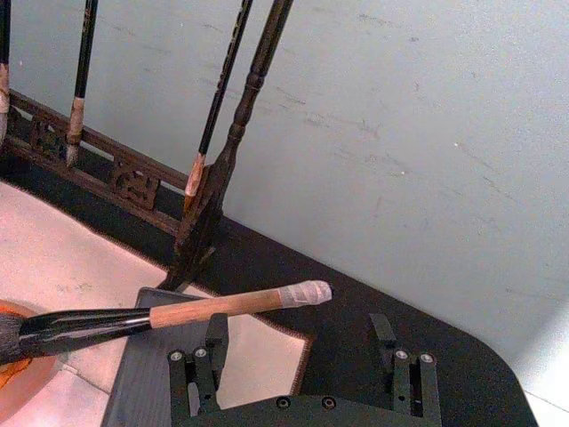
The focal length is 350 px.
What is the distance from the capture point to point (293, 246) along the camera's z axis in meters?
0.484

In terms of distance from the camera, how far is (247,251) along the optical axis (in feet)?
1.423

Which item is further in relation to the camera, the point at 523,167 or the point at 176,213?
the point at 176,213

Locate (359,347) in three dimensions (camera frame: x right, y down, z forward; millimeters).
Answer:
(78, 136, 356)

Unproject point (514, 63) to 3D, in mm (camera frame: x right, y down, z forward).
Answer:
(231, -150, 345)

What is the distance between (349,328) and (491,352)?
19.1 cm

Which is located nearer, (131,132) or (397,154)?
(397,154)

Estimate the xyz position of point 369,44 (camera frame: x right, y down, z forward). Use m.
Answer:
(0.093, -0.182, 0.375)

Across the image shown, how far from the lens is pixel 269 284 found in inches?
15.48

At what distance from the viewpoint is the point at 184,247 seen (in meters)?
0.305

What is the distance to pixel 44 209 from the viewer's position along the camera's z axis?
1.178 ft

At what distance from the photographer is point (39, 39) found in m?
0.483

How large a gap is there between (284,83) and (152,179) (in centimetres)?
19.8

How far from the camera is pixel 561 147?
35.9 cm

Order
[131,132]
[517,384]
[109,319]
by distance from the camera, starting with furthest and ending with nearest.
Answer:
[131,132] → [517,384] → [109,319]

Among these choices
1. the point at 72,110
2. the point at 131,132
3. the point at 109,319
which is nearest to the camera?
the point at 109,319

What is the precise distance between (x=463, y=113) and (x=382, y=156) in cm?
9.4

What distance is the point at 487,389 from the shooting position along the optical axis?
1.202 feet

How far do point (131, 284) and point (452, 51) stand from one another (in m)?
0.391

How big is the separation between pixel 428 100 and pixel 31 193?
1.443 ft

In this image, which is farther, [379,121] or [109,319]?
[379,121]

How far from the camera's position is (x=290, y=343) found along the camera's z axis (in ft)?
1.056

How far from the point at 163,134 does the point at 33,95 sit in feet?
0.725
